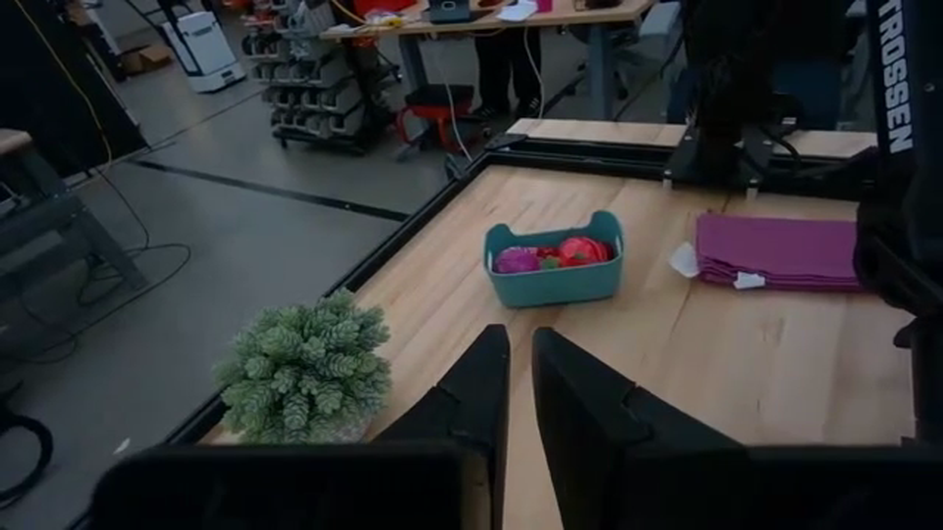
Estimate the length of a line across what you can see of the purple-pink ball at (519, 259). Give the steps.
Real span ≈ 5.2 cm
Edges: (494, 259), (540, 259)
Span in pixels = 540 - 494 = 46 px
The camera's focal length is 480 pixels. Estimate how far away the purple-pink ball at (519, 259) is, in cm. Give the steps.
Depth = focal length * real span / span in pixels = 480 * 5.2 / 46 = 54.3 cm
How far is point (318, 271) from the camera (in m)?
2.188
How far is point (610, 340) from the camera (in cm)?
48.5
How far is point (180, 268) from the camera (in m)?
2.472
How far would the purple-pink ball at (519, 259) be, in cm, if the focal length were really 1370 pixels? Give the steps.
Depth = focal length * real span / span in pixels = 1370 * 5.2 / 46 = 154.9 cm
